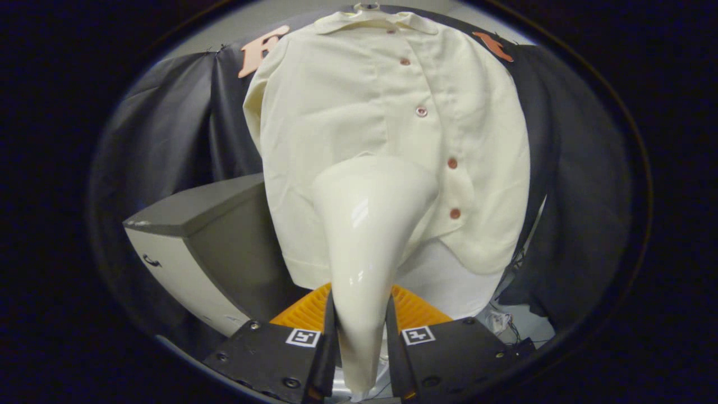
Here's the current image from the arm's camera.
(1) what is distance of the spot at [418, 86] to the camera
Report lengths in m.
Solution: About 0.158 m.
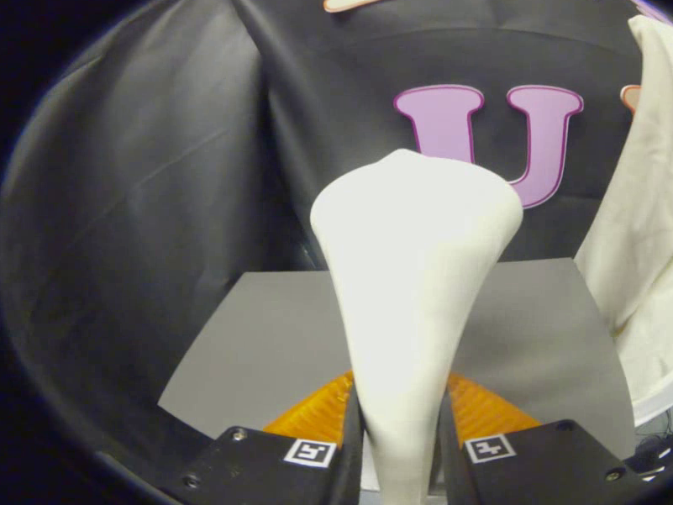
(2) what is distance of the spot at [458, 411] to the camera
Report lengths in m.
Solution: About 0.085 m.
